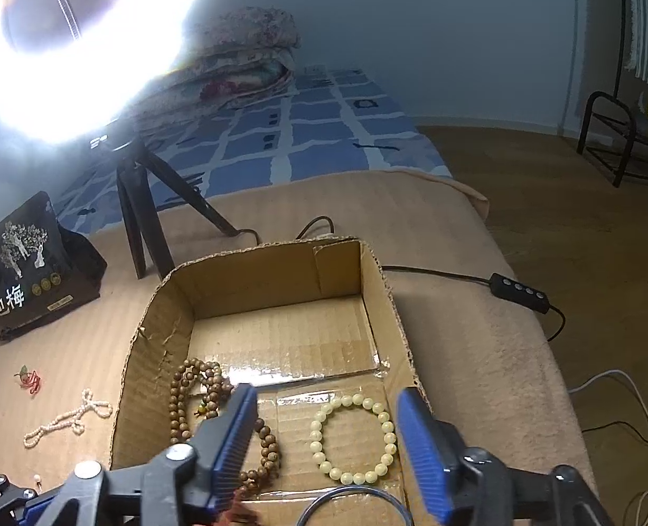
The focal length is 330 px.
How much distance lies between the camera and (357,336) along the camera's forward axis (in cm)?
24.5

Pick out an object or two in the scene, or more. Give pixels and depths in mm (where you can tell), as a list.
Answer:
- black tripod [147,224]: 257 mm
- cardboard box [152,319]: 219 mm
- red-corded charm [28,378]
- pearl necklace [68,417]
- ring light [84,18]
- brown bead necklace [187,403]

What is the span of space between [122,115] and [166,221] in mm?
226

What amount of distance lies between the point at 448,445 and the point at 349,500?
0.125 meters

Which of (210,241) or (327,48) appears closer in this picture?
(210,241)

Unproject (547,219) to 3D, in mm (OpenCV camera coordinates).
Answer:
(714, -163, 862)

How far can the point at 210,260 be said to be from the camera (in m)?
0.247

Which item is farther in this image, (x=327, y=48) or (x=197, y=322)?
(x=327, y=48)

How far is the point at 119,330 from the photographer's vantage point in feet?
0.955

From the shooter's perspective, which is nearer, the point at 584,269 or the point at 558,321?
the point at 558,321

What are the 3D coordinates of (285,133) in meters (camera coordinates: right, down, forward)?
(-0.079, -0.276, 0.650)

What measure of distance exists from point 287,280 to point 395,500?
0.184 m

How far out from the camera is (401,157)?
1.632 feet

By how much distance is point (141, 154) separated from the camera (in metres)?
0.243

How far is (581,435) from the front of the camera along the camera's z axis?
16.6 cm

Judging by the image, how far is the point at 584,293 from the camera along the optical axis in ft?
2.091

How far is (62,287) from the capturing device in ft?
0.993

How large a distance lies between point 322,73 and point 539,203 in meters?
0.959
